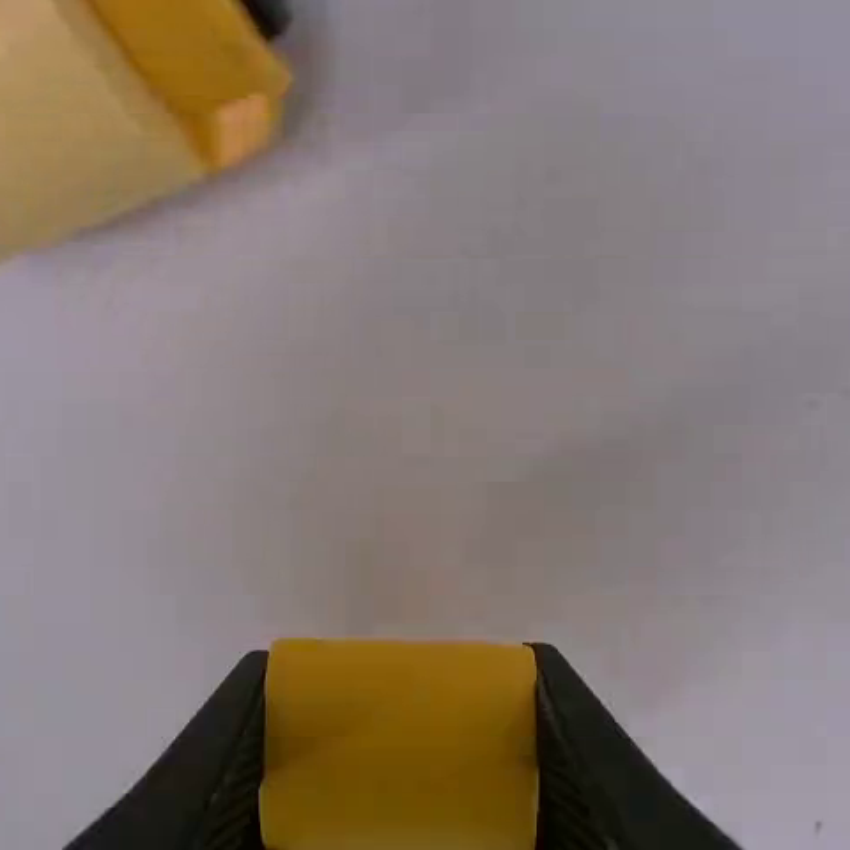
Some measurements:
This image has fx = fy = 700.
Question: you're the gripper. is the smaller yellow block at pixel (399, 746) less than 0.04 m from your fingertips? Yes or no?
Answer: Yes

